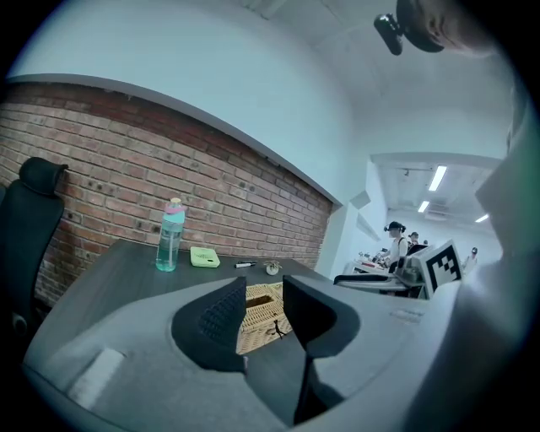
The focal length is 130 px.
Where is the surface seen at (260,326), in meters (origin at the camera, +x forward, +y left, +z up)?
(0.203, 0.016, -0.220)

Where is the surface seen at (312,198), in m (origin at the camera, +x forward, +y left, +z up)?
(1.176, -0.423, 0.151)

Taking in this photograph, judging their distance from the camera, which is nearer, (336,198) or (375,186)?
(336,198)

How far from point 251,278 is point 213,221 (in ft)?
1.20

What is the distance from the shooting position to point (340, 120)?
114.2 centimetres

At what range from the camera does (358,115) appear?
138.6 centimetres

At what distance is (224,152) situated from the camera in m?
0.66

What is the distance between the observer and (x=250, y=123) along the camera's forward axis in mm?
577

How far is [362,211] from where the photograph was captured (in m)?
1.79

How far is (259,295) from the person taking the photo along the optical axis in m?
0.30

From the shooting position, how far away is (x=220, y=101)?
46.8 cm

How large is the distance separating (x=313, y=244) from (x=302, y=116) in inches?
46.92

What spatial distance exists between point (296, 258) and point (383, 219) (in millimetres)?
4278

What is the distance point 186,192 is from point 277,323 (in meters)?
0.66

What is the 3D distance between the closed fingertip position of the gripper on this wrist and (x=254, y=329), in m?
0.19

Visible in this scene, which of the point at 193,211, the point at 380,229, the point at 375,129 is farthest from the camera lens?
the point at 380,229

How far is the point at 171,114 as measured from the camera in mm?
450

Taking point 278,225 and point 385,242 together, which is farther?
point 385,242

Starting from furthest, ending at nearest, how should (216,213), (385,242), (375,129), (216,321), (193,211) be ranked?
(385,242)
(375,129)
(216,213)
(193,211)
(216,321)

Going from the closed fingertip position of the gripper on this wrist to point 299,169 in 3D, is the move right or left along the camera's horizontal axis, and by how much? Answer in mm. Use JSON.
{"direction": "right", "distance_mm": 209}

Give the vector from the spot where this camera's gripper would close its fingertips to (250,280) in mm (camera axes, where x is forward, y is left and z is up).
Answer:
(434, 92, -252)

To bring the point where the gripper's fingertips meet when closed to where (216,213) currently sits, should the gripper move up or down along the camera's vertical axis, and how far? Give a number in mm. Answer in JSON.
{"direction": "up", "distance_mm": 56}

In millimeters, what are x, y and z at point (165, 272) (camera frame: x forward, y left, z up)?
(369, 377, -216)

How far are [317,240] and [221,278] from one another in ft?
3.71

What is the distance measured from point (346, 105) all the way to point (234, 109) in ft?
5.58

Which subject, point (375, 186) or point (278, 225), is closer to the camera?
point (278, 225)

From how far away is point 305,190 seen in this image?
110.1 centimetres
